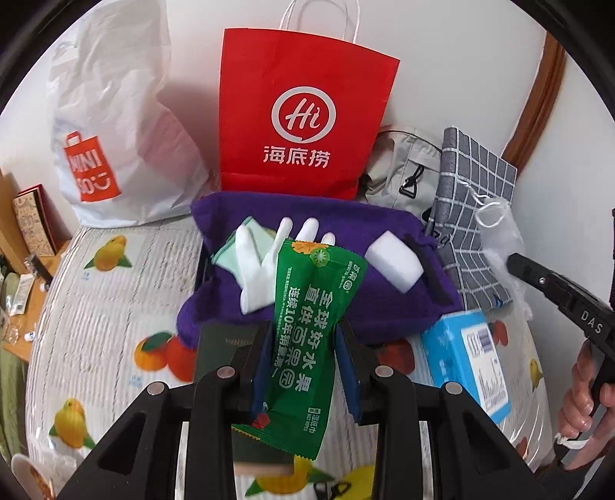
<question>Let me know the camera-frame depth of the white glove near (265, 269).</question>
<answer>24.9 centimeters</answer>
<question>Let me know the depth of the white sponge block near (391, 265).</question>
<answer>30.4 centimeters</answer>
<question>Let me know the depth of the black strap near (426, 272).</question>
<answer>32.4 centimeters</answer>
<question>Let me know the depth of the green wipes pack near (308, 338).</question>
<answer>11.3 centimeters</answer>
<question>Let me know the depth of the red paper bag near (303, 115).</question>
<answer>26.6 centimeters</answer>
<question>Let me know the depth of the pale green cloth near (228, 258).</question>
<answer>25.6 centimeters</answer>
